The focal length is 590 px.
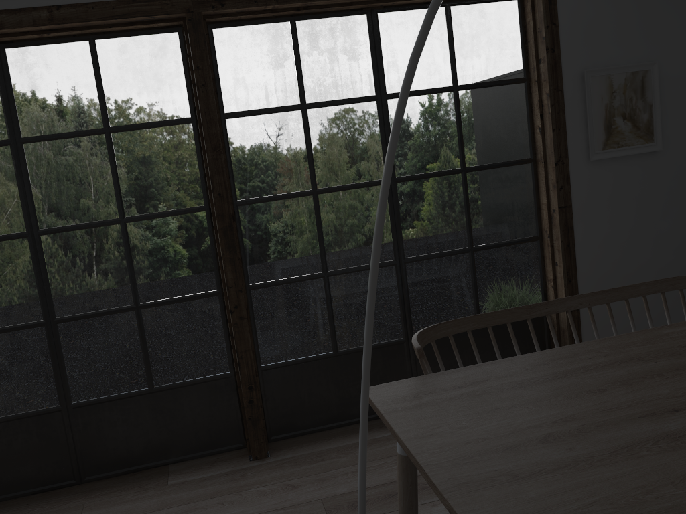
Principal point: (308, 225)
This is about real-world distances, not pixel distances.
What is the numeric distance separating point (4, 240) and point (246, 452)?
158cm

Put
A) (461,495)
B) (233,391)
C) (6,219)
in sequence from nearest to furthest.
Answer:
(461,495) → (6,219) → (233,391)

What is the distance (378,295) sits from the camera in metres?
3.14

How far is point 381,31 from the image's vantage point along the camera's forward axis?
3.00m

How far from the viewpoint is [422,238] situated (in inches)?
124

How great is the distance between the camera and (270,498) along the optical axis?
8.54 feet

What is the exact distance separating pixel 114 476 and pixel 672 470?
8.45 ft

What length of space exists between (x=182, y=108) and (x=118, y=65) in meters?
0.35

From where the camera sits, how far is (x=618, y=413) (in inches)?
57.1

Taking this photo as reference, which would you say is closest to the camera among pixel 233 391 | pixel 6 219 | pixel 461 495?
pixel 461 495

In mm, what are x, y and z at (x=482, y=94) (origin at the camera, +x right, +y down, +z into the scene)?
(916, -697, 3138)

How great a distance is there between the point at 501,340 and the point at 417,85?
58.4 inches

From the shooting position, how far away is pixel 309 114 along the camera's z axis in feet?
9.76

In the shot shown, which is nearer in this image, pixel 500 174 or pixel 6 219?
pixel 6 219

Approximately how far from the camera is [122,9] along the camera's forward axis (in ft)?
8.60

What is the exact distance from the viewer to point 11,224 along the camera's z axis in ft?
9.06

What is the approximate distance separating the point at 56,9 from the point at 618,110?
280 cm

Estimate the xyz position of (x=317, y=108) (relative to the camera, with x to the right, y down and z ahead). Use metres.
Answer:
(0.04, -0.59, 2.98)

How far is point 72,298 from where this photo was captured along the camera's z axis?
2.85m

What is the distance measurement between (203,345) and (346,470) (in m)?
0.92

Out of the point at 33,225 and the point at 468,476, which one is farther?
the point at 33,225

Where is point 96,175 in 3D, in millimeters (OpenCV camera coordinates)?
(-1008, -239, 2811)

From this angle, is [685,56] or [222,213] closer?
[222,213]
